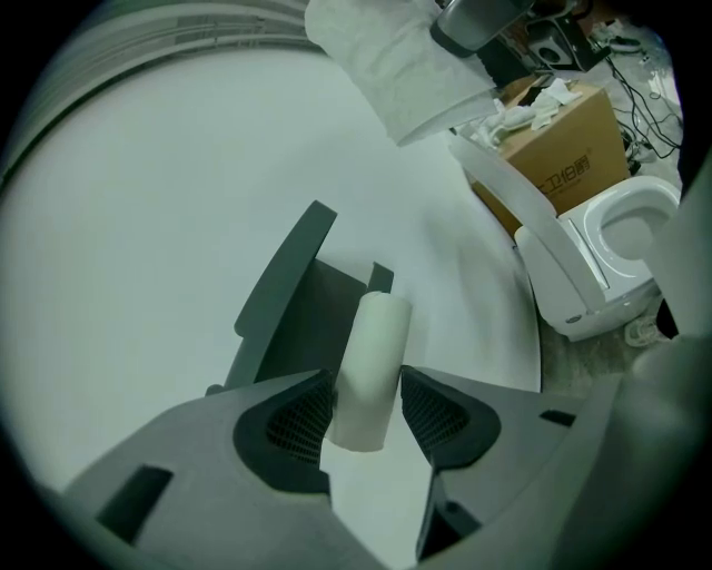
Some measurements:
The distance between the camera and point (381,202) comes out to 30.0 cm.
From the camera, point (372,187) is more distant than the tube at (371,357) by 21.3 cm.
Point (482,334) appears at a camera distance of 34.4 cm.
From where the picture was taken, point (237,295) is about 15.0 cm away.
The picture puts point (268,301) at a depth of 8.7 cm.
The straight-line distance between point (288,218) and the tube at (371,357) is 19.8 cm.
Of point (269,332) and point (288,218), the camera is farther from point (288,218).
